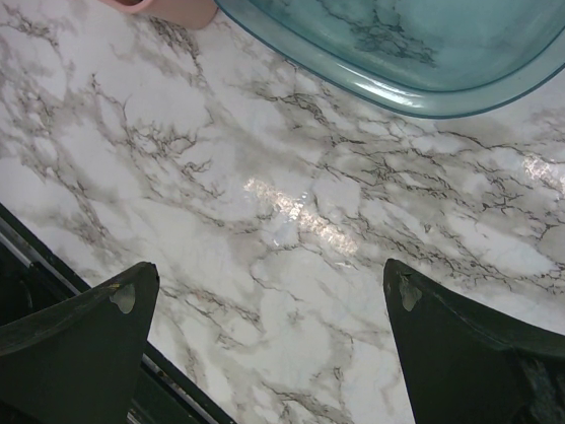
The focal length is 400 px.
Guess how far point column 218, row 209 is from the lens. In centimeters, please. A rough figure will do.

~38 centimeters

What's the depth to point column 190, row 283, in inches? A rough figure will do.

~16 inches

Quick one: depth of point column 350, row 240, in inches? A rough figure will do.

~13 inches

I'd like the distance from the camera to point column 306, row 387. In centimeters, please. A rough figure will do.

~36 centimeters

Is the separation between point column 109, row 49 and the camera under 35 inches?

Yes

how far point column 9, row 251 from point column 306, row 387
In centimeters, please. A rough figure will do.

~43 centimeters

